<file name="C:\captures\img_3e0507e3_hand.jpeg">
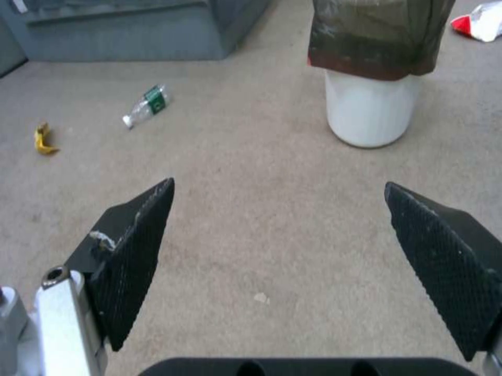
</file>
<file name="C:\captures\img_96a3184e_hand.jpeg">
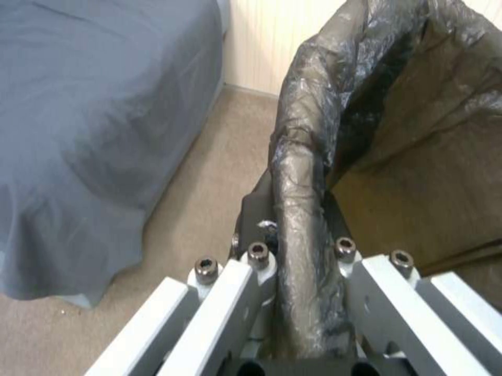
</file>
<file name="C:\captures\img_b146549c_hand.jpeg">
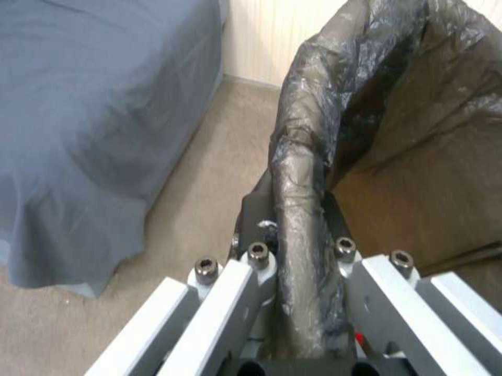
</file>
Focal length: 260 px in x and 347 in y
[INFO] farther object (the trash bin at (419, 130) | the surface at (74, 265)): the surface at (74, 265)
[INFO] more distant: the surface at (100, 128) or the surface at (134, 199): the surface at (134, 199)
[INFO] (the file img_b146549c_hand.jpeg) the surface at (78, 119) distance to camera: 37.6 cm
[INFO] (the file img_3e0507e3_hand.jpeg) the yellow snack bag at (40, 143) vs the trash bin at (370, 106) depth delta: 32.7 cm
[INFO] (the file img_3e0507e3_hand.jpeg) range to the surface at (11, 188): 81.1 cm
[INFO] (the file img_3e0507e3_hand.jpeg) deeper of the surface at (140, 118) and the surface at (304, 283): the surface at (140, 118)
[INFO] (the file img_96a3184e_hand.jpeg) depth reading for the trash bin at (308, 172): 10.7 cm
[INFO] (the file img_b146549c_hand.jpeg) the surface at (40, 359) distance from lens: 47.0 cm
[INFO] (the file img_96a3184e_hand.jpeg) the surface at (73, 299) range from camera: 51.5 cm
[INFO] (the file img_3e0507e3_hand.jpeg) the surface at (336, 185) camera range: 55.6 cm
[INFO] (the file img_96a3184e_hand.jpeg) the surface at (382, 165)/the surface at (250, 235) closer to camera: the surface at (250, 235)
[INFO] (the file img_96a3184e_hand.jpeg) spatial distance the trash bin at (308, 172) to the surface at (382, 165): 13.7 cm
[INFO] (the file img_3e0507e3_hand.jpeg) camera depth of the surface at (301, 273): 45.4 cm
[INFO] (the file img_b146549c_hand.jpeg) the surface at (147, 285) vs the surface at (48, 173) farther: the surface at (147, 285)
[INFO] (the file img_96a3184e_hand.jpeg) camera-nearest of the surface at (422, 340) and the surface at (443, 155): the surface at (422, 340)
